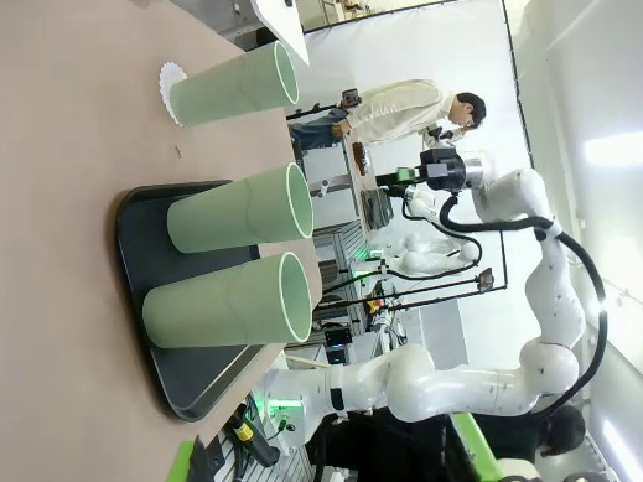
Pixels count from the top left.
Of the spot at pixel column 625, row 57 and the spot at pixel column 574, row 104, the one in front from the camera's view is the spot at pixel column 625, row 57.
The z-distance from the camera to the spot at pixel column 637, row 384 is 2.7 m.
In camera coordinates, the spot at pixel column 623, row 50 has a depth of 2.4 m.
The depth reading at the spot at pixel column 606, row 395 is 3.1 m.
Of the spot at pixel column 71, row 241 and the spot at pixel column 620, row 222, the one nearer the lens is the spot at pixel column 71, row 241.
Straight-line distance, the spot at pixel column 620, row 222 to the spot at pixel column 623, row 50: 1.3 m.
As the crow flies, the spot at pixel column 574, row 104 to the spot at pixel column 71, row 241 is 3.8 m.
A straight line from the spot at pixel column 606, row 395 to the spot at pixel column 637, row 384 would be 0.5 m long.
